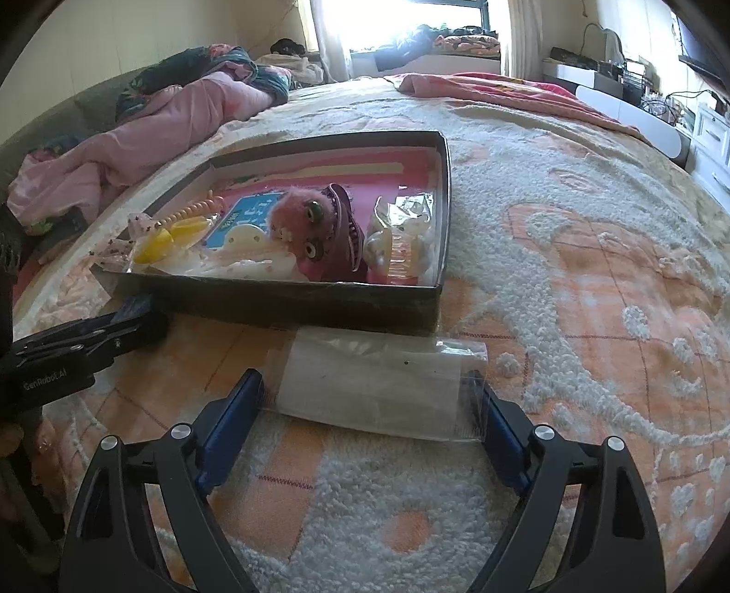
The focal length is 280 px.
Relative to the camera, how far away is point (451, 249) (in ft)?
0.568

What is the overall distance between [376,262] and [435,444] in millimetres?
94

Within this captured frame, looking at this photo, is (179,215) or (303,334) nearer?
(303,334)

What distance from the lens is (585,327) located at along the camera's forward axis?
0.116m

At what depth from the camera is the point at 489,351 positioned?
0.390 feet

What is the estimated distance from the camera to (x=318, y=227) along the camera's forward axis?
145mm

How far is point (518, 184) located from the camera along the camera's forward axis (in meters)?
0.227

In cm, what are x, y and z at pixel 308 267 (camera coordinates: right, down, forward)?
(-2.9, -1.5, 14.3)

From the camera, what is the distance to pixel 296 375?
0.361 feet

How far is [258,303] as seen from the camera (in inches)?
5.01

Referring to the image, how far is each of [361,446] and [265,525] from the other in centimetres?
4.9

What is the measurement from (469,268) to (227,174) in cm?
33.2

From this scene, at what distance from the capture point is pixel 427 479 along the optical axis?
0.082 m

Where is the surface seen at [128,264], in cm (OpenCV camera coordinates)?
(-19.0, -2.7, 16.7)

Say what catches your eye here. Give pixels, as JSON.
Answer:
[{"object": "clear plastic bag", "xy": [375, 384]}]

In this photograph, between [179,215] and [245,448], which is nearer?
[245,448]

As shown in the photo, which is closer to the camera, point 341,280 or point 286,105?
point 341,280

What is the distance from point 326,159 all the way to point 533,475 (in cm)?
32.3
